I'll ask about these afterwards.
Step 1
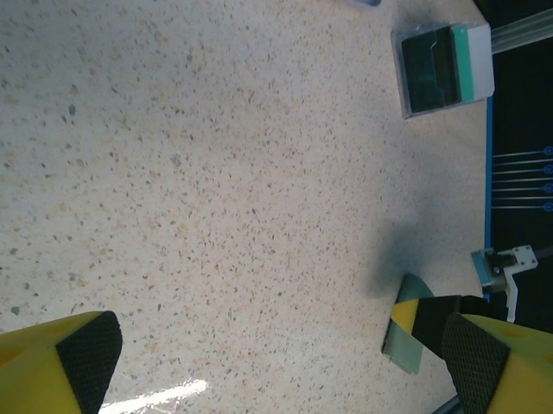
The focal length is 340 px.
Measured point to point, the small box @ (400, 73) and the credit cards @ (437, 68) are 42 millimetres apart.
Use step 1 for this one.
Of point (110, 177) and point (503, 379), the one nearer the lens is point (503, 379).
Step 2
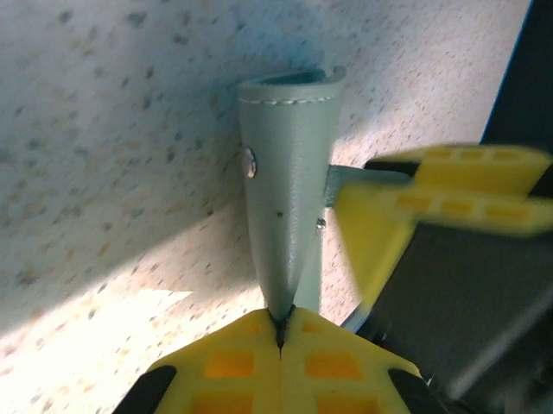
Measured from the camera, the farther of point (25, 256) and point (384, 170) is point (384, 170).
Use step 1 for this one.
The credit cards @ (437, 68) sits 407 millimetres from the camera.
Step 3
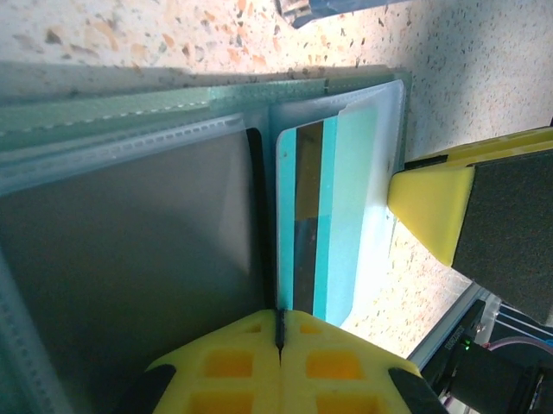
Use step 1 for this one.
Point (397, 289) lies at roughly 417 millimetres from the camera.
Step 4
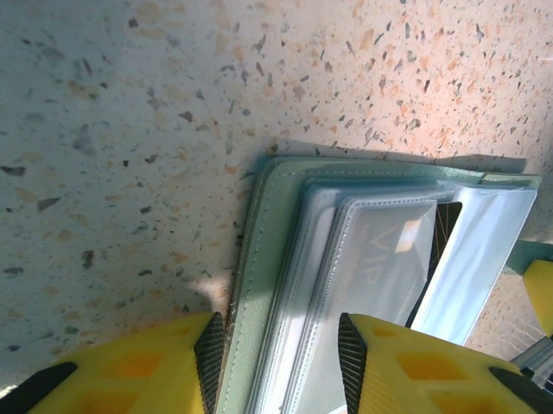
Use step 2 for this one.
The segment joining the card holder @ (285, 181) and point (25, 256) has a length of 62 millimetres.
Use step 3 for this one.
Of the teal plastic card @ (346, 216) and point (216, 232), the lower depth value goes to point (216, 232).
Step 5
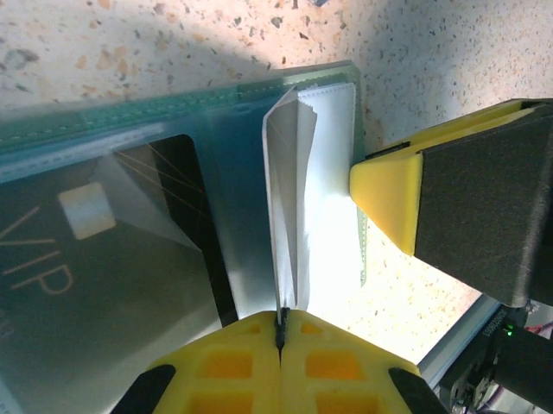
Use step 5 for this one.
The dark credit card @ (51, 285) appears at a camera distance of 84 millimetres.
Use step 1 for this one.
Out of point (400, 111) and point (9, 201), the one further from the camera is point (400, 111).
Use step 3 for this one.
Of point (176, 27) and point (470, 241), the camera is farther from point (470, 241).
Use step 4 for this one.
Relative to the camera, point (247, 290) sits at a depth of 90 millimetres.
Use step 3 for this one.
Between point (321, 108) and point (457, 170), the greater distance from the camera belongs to point (457, 170).
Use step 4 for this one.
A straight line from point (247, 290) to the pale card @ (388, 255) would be 44 millimetres long.
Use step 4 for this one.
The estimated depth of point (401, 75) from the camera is 96 millimetres.
